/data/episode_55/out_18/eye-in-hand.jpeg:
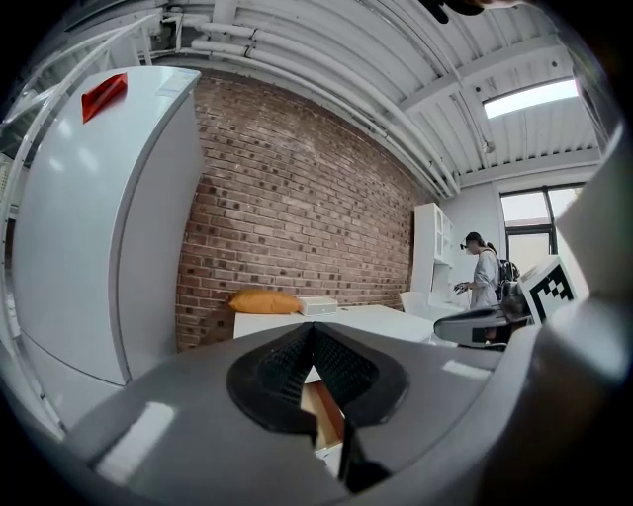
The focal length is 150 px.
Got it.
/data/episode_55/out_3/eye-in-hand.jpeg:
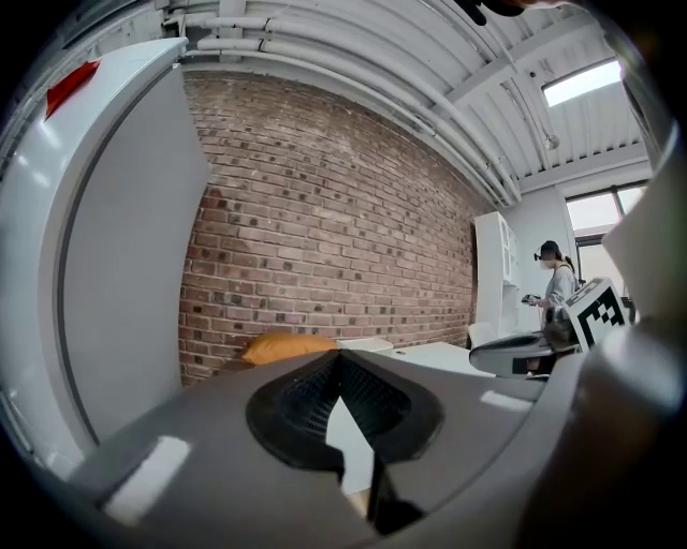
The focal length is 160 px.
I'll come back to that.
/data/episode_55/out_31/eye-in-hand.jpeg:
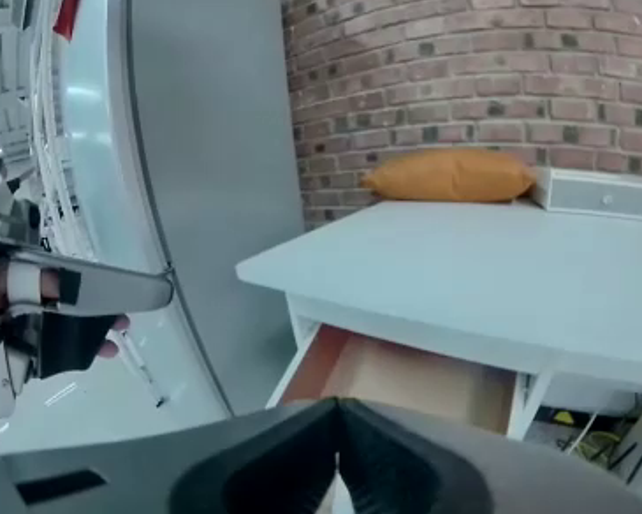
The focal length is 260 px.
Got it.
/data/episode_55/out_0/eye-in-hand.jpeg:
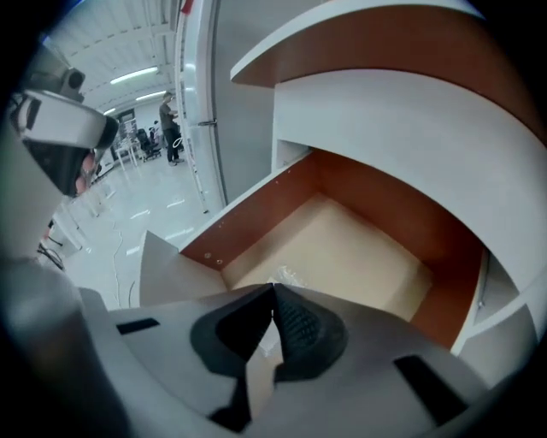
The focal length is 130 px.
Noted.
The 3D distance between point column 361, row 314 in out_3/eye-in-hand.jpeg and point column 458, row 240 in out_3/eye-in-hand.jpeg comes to 1.24m.
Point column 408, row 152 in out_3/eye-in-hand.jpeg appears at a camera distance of 1.15m.
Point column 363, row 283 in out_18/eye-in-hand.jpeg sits 1.30m from the camera.
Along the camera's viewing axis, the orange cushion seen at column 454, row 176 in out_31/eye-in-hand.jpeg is 0.52m out.
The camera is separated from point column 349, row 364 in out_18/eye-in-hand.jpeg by 0.06m.
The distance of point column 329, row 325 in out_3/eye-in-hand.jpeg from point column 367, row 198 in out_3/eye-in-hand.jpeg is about 0.75m.
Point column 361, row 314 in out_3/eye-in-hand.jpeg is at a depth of 0.86m.
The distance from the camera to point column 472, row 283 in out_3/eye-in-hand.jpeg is 1.42m.
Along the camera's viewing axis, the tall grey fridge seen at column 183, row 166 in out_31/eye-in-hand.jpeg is 0.53m out.
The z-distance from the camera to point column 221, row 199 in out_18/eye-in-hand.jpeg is 0.77m.
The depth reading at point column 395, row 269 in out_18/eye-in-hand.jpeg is 1.55m.
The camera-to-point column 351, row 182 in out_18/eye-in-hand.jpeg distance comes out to 1.25m.
